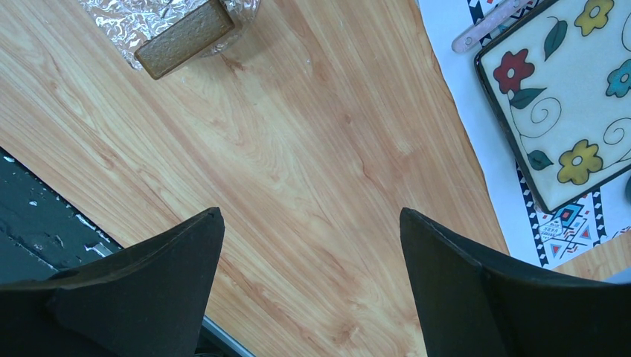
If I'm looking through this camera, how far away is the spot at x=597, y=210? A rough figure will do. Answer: 39 cm.
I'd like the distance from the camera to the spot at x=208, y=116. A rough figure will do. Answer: 28 cm.
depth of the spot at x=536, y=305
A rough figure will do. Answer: 6 cm.
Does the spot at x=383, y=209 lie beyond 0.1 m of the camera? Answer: Yes.
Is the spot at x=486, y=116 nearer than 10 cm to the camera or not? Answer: No.
